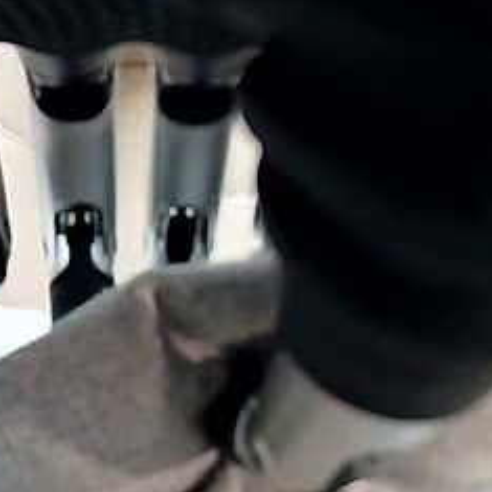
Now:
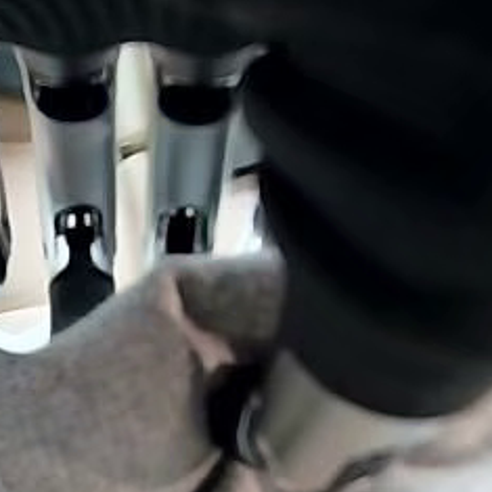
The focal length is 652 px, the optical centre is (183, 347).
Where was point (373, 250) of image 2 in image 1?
on the gripper
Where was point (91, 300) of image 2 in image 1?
on the gripper
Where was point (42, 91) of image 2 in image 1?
on the gripper
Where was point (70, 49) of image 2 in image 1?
on the gripper
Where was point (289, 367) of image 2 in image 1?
on the gripper
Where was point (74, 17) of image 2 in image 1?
on the gripper
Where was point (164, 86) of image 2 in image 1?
on the gripper
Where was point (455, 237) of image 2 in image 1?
on the gripper
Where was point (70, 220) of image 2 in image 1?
on the gripper
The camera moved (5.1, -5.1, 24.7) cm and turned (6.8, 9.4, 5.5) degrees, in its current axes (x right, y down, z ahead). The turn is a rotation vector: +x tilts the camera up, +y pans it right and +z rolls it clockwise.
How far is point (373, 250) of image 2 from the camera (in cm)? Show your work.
Match in image 1: it moves with the camera, so can't triangulate
Depth ≈ 6.7 cm
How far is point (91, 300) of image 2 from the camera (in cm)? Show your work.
Match in image 1: it moves with the camera, so can't triangulate
Depth ≈ 15.3 cm
